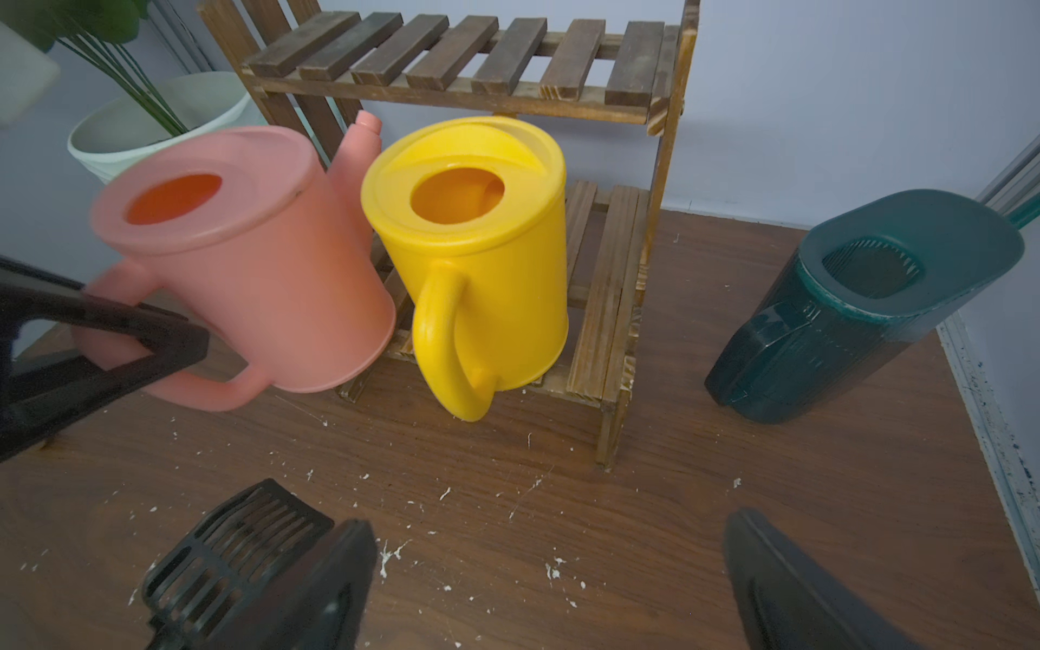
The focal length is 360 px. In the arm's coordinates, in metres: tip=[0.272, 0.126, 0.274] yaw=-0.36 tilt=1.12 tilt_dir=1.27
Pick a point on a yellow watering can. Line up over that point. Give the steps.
Yellow watering can: pixel (485, 253)
Going straight down, the gripper lands at: (574, 598)
Offset right in the picture ≈ -0.023 m
Offset up in the picture ≈ 0.095 m
Picture right, in the arm's axes = (cos(yaw), sin(yaw)) = (cos(-0.36), sin(-0.36)) = (0.936, -0.352)
Picture up, in the arm's axes = (-sin(yaw), cos(yaw)) = (0.352, 0.936)
Move = offset right * picture right + offset up * picture up = -0.023 * (0.936, -0.352) + 0.095 * (0.352, 0.936) = (0.012, 0.097) m
Goal = tip + move = (0.272, 0.126) + (0.012, 0.097) = (0.284, 0.223) m
Distance to move = sqrt(0.012^2 + 0.097^2) = 0.098 m
Already lined up (within 0.02 m)? 0.098 >= 0.02, so no
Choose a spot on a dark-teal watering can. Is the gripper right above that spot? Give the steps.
Dark-teal watering can: pixel (861, 315)
Going straight down, the gripper lands at: (574, 598)
Offset right in the picture ≈ 0.189 m
Offset up in the picture ≈ 0.127 m
Picture right, in the arm's axes = (cos(yaw), sin(yaw)) = (cos(-0.36), sin(-0.36)) = (0.936, -0.352)
Picture up, in the arm's axes = (-sin(yaw), cos(yaw)) = (0.352, 0.936)
Move = offset right * picture right + offset up * picture up = 0.189 * (0.936, -0.352) + 0.127 * (0.352, 0.936) = (0.222, 0.052) m
Goal = tip + move = (0.272, 0.126) + (0.222, 0.052) = (0.494, 0.178) m
Distance to move = sqrt(0.222^2 + 0.052^2) = 0.228 m
Lined up (within 0.02 m)? 0.228 >= 0.02, so no
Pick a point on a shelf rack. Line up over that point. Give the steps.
Shelf rack: pixel (449, 62)
Going straight down, the gripper lands at: (574, 598)
Offset right in the picture ≈ -0.055 m
Offset up in the picture ≈ 0.241 m
Picture right, in the arm's axes = (cos(yaw), sin(yaw)) = (cos(-0.36), sin(-0.36)) = (0.936, -0.352)
Picture up, in the arm's axes = (-sin(yaw), cos(yaw)) = (0.352, 0.936)
Move = offset right * picture right + offset up * picture up = -0.055 * (0.936, -0.352) + 0.241 * (0.352, 0.936) = (0.033, 0.245) m
Goal = tip + move = (0.272, 0.126) + (0.033, 0.245) = (0.305, 0.371) m
Distance to move = sqrt(0.033^2 + 0.245^2) = 0.247 m
Already lined up (within 0.02 m)? 0.247 >= 0.02, so no
